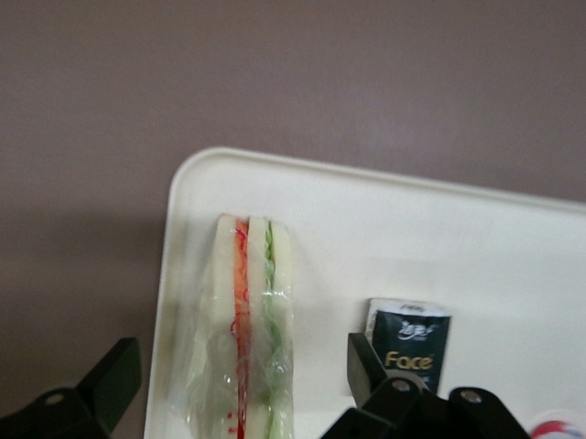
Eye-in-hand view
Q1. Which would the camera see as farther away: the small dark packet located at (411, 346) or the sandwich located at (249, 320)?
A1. the small dark packet

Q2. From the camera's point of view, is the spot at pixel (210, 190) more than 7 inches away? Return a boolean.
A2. true

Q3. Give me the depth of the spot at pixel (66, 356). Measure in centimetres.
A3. 24.9 centimetres

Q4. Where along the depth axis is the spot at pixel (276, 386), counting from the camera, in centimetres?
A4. 19.4 centimetres

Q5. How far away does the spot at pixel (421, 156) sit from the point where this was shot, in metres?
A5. 0.257 metres

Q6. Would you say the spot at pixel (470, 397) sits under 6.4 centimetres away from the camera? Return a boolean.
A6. false

